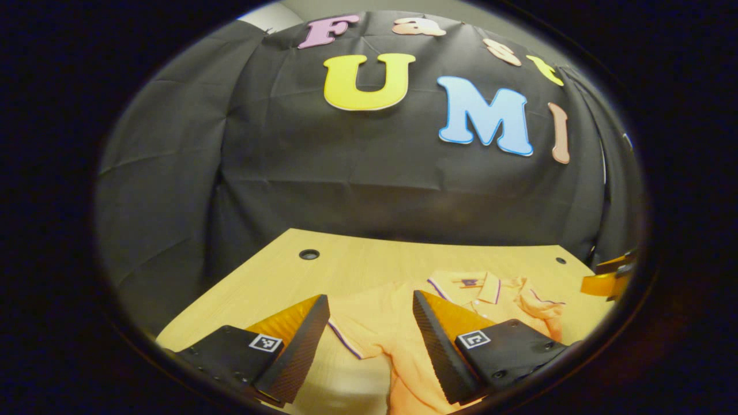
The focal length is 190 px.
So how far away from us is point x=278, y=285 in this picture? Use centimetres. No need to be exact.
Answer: About 33 centimetres from the camera.
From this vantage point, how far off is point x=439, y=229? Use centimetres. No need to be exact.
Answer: Maybe 64 centimetres.
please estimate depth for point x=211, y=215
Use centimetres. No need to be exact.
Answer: 66 centimetres, roughly.
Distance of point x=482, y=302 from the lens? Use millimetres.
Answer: 281 millimetres.
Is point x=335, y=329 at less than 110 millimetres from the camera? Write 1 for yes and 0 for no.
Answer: 0
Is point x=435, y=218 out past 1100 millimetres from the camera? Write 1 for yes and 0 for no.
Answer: 0
